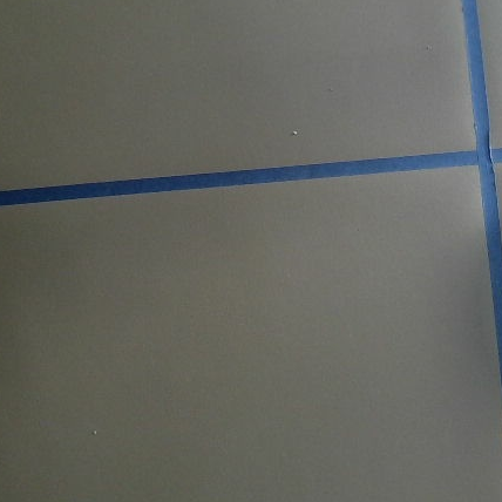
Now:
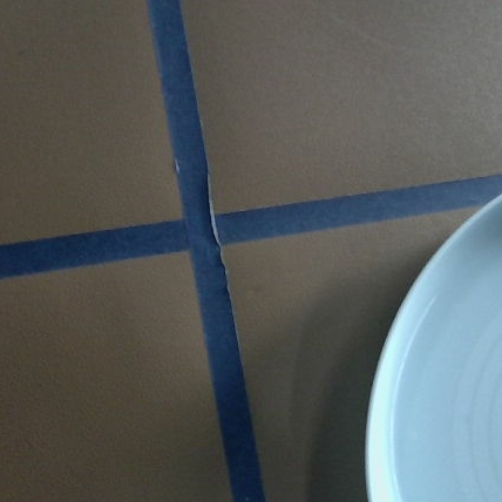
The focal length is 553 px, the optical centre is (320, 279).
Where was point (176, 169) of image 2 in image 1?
[474, 127]
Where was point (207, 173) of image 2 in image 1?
[488, 129]
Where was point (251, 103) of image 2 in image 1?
out of view
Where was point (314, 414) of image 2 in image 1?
out of view
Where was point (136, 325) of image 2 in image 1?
[452, 196]
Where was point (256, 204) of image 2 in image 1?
out of view
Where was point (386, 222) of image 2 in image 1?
out of view
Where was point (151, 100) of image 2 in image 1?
[465, 95]
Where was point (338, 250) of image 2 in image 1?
out of view
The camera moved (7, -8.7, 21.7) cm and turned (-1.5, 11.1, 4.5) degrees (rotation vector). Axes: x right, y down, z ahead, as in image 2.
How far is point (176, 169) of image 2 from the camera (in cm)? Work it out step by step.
Match in image 1: (474, 127)
Lens distortion: small
With the camera's turn undone = (474, 127) rotated by (1.5, -11.1, -4.5) degrees = (351, 109)
Disparity in x = 351 - 176 = 175 px
Pixels from centre = 351 - 320 = 31 px
Depth = (focal length * move right - pixels from centre * move ahead) / disparity = (553 * 7 - 31 * 21.7) / 175 = (3871 - 672.7) / 175 = 3198.3 / 175 = 18.3 cm
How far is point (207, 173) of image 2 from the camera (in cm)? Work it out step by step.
Match in image 1: (488, 129)
Lens distortion: small
With the camera's turn undone = (488, 129) rotated by (1.5, -11.1, -4.5) degrees = (365, 111)
Disparity in x = 365 - 207 = 158 px
Pixels from centre = 365 - 320 = 45 px
Depth = (focal length * move right - pixels from centre * move ahead) / disparity = (553 * 7 - 45 * 21.7) / 158 = (3871 - 976.5) / 158 = 2894.5 / 158 = 18.3 cm
